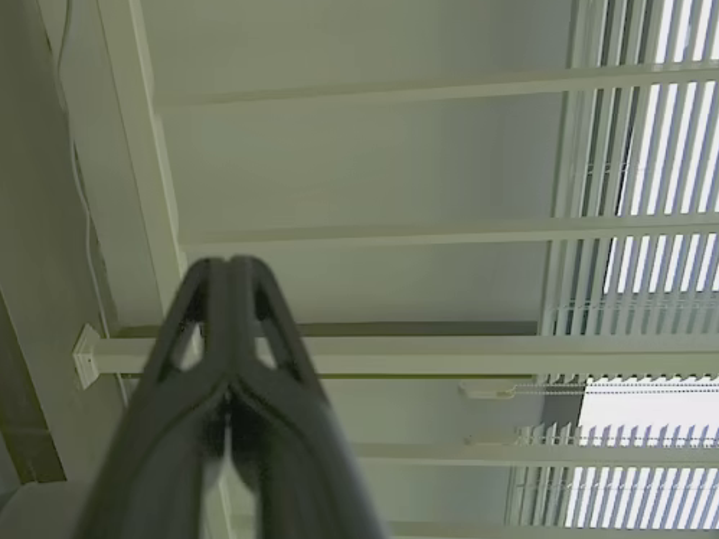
the spot at (675, 348) depth (meters):
1.057
the spot at (389, 457) range from camera (meters):
1.150
d(the spot at (55, 105), the spot at (101, 128)) (meters):
0.085
the spot at (581, 62) camera range (meters):
0.957
